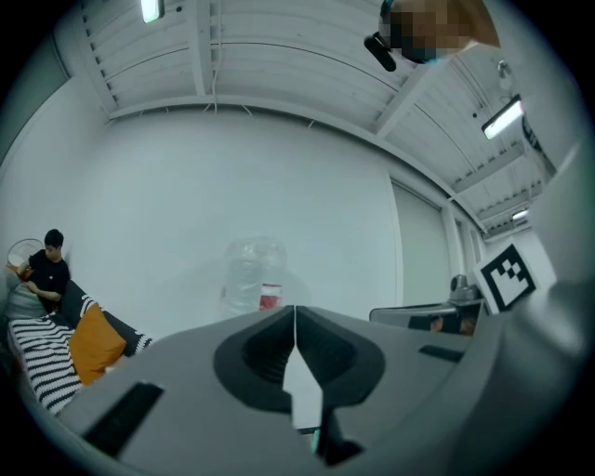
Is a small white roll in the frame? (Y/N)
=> N
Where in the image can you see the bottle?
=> (253, 277)
